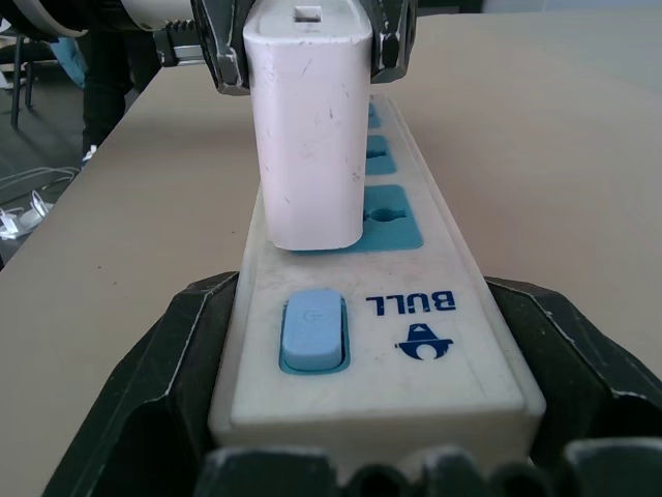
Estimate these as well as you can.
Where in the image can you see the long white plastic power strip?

(403, 311)

